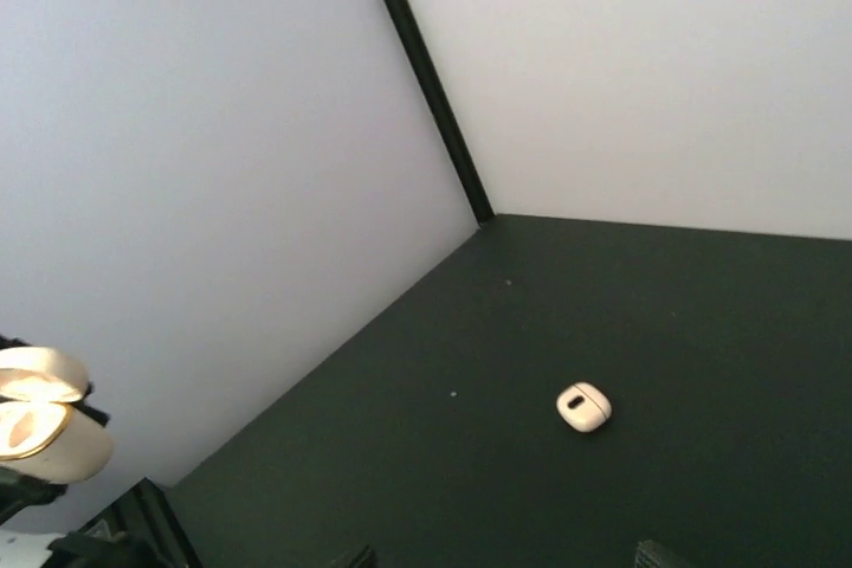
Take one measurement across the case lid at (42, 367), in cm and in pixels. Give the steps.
True size ≈ 2.0 cm
Edges: (42, 347), (42, 400)
Size in the image = 400 - 347 = 53 px
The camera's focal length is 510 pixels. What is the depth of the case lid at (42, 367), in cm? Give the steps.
Depth = focal length · true size / size in the image = 510 · 2.0 / 53 = 19.2 cm
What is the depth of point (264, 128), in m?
0.74
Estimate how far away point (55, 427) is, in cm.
18.4
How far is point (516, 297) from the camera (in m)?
0.76
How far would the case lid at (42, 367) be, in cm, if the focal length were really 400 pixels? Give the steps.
Depth = focal length · true size / size in the image = 400 · 2.0 / 53 = 15.1 cm
